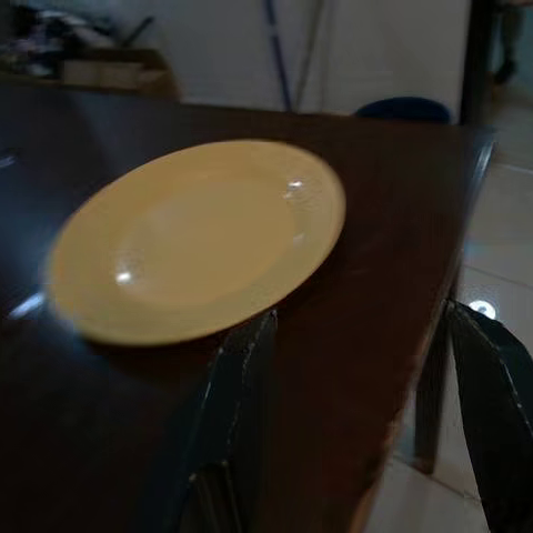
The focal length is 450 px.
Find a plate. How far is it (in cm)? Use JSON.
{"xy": [193, 238], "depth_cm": 35.4}
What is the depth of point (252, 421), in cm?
8.0
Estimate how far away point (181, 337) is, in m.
0.269
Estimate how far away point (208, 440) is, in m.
0.069
